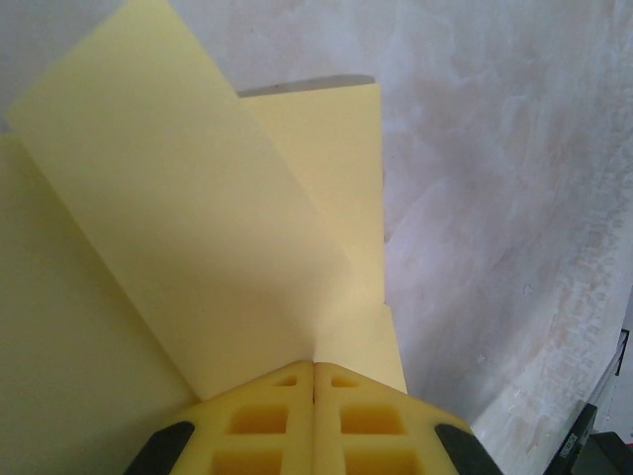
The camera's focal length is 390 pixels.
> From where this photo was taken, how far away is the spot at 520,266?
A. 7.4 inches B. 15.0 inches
A
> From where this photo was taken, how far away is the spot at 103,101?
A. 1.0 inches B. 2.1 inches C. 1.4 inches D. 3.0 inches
B
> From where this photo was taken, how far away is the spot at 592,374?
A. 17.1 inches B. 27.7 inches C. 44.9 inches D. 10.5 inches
A
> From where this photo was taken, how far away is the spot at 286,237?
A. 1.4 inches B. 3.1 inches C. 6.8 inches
B
